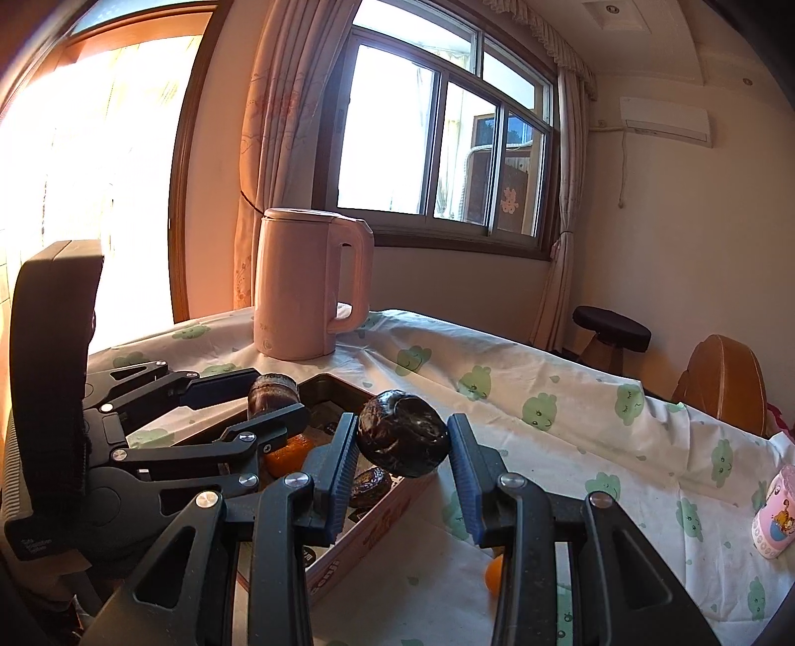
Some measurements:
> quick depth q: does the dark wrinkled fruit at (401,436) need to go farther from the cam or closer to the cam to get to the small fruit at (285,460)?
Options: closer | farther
farther
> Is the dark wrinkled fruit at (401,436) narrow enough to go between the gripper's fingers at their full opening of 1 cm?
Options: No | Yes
No
